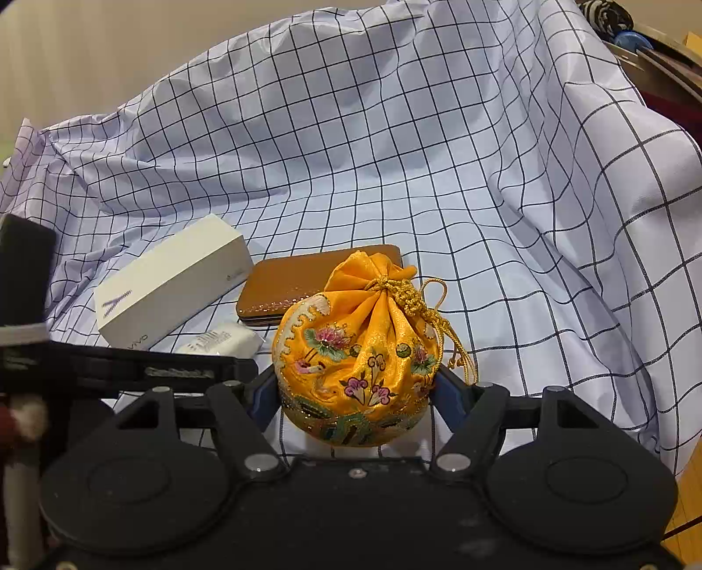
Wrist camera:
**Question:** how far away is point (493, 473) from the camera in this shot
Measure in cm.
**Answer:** 5.0 cm

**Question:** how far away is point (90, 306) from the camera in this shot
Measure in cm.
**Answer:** 34.6 cm

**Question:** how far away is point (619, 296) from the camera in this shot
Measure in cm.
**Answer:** 17.5 cm

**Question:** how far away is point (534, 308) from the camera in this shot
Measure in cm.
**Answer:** 23.2 cm

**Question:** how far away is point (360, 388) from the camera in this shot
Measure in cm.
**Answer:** 10.9 cm

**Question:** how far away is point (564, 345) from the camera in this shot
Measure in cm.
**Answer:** 20.3 cm

